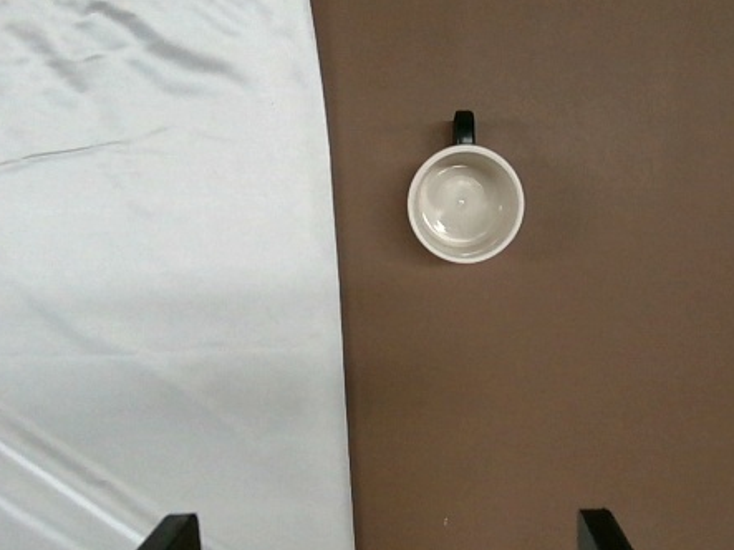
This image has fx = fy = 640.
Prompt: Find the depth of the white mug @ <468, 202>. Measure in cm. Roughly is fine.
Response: 60cm, roughly.

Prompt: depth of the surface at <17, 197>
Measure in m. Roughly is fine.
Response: Around 0.64m.

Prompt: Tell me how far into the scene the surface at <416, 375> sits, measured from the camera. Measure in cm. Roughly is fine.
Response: 62cm from the camera.

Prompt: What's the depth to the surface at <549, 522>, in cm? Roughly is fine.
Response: Roughly 63cm.

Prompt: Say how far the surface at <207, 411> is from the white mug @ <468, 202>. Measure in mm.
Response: roughly 326mm

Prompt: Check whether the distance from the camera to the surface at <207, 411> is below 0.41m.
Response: no

